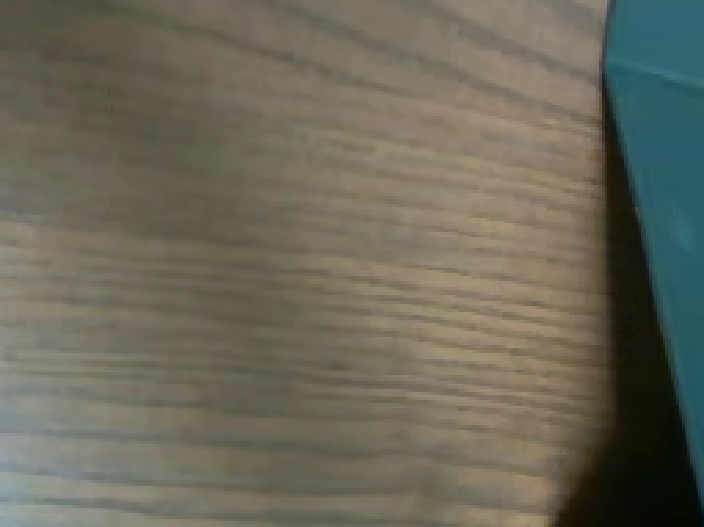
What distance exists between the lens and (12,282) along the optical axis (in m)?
0.226

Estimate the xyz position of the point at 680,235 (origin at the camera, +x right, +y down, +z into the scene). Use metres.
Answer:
(0.100, -0.008, 0.284)

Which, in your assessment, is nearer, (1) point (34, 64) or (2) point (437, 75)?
(1) point (34, 64)

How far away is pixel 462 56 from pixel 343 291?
8.0cm

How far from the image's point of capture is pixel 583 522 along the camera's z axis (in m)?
0.311

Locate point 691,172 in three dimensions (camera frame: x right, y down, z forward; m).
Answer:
(0.108, -0.028, 0.299)

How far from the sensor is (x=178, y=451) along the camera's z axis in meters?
0.247

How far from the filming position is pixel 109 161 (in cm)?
23.6

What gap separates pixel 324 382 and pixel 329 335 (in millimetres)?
14

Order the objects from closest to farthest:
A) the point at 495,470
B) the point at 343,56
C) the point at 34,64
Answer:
the point at 34,64, the point at 343,56, the point at 495,470

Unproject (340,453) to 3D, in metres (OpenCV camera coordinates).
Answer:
(-0.004, 0.058, 0.269)

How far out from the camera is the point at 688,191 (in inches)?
11.58

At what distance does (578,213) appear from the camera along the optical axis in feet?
0.996

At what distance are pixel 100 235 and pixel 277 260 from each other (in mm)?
51

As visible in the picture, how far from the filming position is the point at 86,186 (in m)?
0.233

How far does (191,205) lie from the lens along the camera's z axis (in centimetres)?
24.6

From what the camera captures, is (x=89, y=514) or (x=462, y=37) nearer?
(x=89, y=514)

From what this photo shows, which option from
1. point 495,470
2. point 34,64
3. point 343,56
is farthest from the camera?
point 495,470

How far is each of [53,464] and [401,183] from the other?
12.9 cm

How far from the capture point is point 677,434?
1.076ft

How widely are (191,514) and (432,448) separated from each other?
80 millimetres

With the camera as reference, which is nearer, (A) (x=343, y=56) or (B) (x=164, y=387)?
(B) (x=164, y=387)

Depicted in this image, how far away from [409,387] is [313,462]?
38 mm
